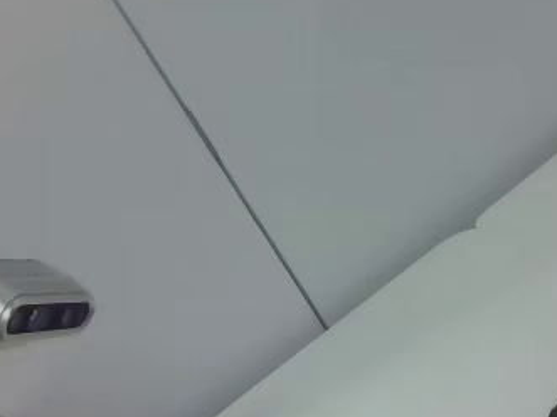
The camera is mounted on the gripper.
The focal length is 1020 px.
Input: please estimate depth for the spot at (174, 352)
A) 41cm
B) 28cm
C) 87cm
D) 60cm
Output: C)
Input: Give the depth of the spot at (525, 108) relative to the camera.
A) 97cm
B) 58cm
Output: A)
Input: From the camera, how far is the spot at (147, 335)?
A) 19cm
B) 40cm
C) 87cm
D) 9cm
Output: C)
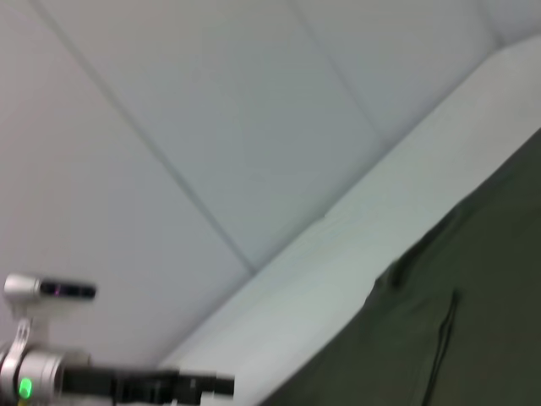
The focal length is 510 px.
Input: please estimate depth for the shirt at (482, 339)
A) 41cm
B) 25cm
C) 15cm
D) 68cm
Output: A)
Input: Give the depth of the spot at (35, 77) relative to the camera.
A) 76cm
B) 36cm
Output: A)
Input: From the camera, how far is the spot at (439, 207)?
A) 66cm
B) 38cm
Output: A)
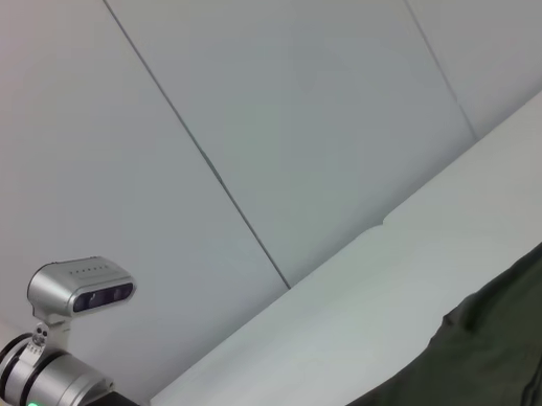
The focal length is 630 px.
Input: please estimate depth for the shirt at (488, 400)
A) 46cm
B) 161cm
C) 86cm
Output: A)
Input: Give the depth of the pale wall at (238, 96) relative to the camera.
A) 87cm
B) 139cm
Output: A)
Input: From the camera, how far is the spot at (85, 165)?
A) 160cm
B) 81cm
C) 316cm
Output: B)
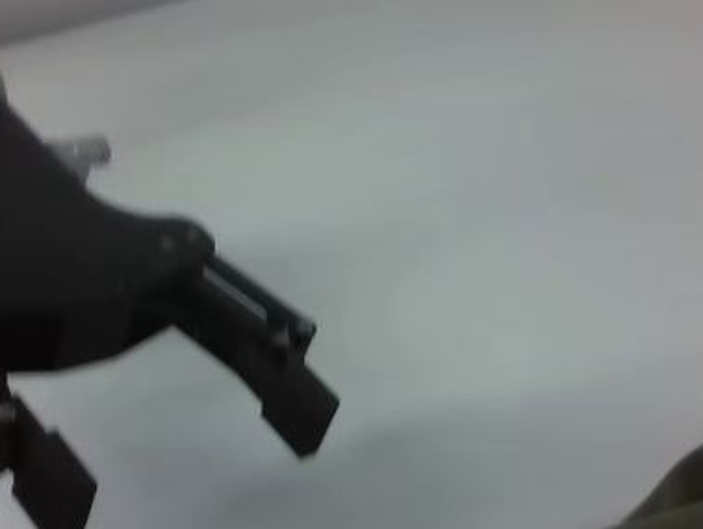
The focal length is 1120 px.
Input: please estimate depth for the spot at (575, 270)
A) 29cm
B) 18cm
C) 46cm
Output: C)
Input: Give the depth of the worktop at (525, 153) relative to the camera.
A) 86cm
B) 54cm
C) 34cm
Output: B)
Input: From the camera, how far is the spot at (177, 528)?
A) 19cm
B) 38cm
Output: B)
